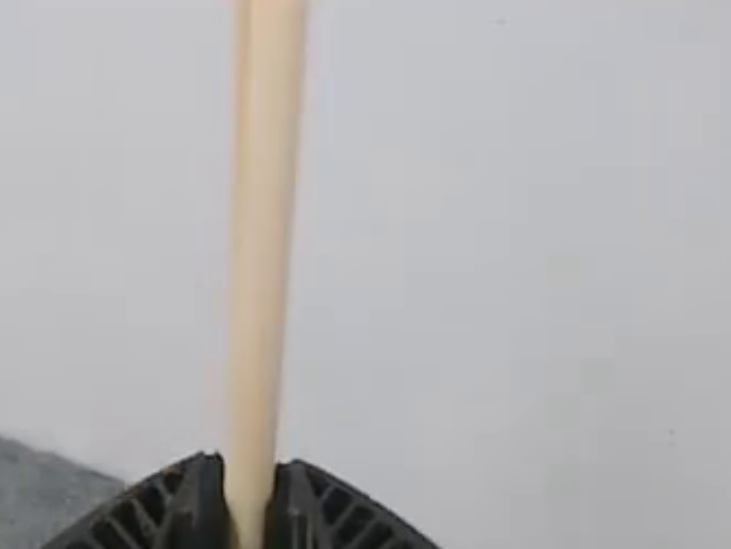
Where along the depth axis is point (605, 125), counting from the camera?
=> 408 mm
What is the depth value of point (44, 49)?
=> 443 mm
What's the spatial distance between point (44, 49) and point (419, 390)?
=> 238 mm
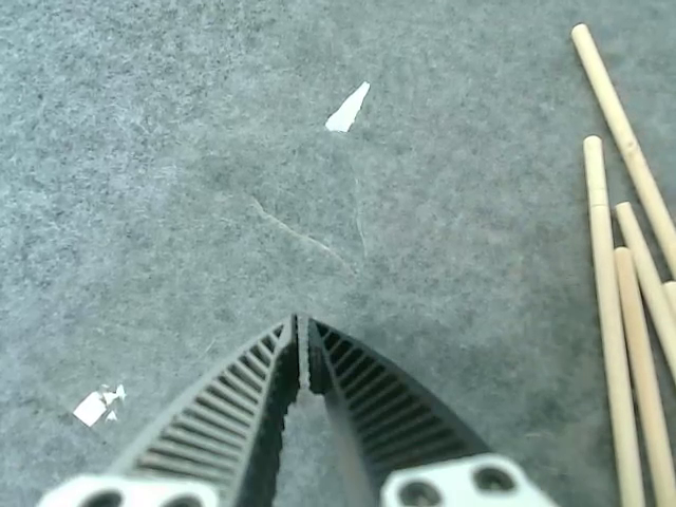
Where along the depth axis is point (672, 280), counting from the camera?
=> 155 mm
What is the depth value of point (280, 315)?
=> 156 mm
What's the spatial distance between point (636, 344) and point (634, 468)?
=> 36 mm
